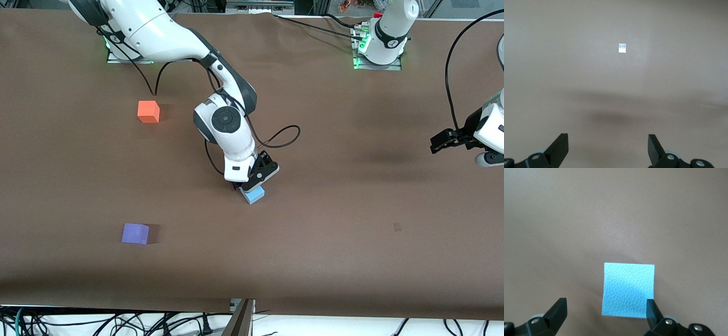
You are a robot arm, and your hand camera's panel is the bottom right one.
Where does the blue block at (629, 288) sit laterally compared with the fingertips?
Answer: 2.4 cm to the right.
